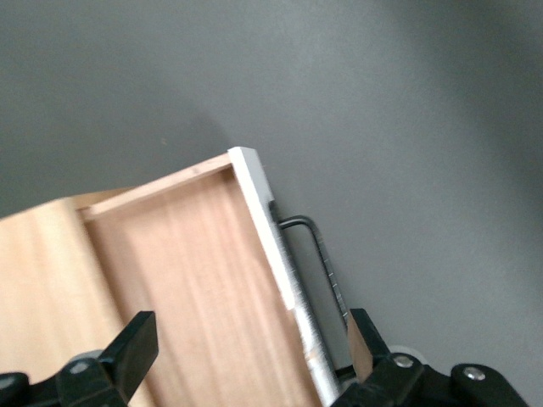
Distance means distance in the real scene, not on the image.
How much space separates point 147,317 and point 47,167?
0.474 m

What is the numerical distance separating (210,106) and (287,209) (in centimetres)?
17.5

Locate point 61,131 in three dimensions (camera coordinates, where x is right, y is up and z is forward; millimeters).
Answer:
(-317, 112, 487)

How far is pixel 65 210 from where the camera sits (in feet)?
0.869

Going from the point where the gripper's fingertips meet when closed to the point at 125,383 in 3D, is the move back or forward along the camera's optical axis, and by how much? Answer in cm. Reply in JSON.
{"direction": "back", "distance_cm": 4.4}

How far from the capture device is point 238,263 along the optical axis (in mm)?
342

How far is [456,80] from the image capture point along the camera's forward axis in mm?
397

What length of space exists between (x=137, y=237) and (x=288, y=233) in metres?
0.198

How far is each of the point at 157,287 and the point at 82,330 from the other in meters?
0.089

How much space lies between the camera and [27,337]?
0.285m

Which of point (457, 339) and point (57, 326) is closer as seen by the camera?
point (57, 326)

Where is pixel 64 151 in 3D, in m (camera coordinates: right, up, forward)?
(-0.316, 0.084, 0.490)

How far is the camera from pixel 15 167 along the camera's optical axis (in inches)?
19.98

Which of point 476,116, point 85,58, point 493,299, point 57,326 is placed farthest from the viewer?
point 85,58

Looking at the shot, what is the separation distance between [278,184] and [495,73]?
295mm

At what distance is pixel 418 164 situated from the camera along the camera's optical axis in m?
0.417

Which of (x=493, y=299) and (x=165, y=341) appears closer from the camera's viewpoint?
(x=165, y=341)

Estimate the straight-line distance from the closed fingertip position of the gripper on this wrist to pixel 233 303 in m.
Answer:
0.191

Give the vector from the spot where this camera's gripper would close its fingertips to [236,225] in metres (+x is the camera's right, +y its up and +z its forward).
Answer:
(-0.028, 0.043, 0.173)

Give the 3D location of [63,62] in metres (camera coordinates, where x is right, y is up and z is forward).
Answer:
(-0.304, 0.209, 0.470)

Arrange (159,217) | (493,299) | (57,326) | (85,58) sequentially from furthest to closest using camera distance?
(85,58) → (493,299) → (159,217) → (57,326)

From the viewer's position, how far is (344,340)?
46.7cm

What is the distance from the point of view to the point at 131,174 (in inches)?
18.87

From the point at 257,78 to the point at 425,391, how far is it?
1.340 ft

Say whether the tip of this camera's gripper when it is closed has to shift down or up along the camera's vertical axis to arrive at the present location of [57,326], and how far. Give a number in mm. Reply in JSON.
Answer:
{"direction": "down", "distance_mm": 39}

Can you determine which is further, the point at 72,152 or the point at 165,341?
the point at 72,152

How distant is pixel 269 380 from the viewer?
1.170 ft
